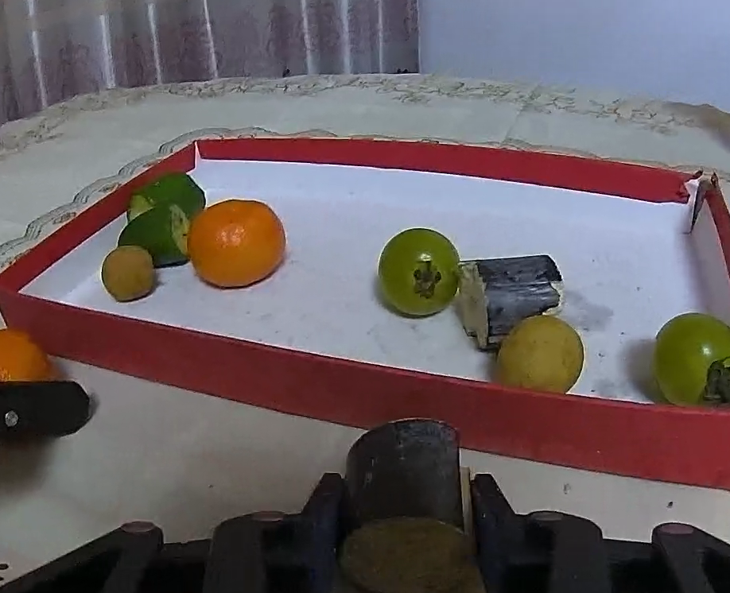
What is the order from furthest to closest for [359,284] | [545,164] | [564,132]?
1. [564,132]
2. [545,164]
3. [359,284]

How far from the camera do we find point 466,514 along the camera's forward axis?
0.120 metres

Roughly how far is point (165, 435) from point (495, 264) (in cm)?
13.4

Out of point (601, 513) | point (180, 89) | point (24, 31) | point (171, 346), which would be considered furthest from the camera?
point (24, 31)

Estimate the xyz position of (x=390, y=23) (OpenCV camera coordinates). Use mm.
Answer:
(52, -659, 1325)

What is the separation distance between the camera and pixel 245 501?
0.171 metres

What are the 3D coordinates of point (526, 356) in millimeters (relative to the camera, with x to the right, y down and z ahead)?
(52, 19, 186)

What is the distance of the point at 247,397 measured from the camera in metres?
0.202

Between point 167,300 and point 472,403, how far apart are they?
0.539 feet

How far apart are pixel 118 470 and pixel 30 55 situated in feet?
3.194

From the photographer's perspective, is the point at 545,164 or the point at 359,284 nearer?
the point at 359,284

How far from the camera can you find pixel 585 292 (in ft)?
0.832

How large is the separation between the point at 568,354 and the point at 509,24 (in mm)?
1163

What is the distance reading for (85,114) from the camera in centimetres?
65.9

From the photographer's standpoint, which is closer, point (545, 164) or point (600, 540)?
point (600, 540)

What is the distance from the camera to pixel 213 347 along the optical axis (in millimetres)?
190

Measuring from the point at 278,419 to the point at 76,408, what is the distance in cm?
7.7

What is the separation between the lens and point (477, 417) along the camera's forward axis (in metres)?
0.170

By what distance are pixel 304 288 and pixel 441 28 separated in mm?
1199

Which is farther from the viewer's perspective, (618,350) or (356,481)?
(618,350)

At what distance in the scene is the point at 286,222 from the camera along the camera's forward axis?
327 mm

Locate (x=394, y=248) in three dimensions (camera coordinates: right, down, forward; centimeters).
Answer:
(1.1, -1.9, 23.8)

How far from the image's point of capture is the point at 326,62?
1269 millimetres
